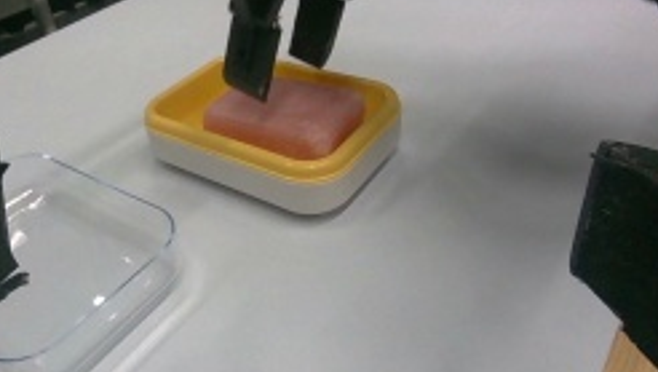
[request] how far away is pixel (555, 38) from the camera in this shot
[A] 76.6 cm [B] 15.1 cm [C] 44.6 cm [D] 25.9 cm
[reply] [C]
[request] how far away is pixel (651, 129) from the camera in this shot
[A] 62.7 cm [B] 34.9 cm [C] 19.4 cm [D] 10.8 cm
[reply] [B]
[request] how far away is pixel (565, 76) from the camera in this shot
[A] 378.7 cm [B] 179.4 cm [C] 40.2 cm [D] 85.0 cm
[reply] [C]
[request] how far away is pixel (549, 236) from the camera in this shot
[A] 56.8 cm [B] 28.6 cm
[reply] [B]
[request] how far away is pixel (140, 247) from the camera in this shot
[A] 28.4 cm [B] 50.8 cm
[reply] [A]
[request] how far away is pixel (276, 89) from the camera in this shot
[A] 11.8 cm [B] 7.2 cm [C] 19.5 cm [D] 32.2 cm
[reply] [D]
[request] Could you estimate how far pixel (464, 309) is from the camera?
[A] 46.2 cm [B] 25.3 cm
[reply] [B]
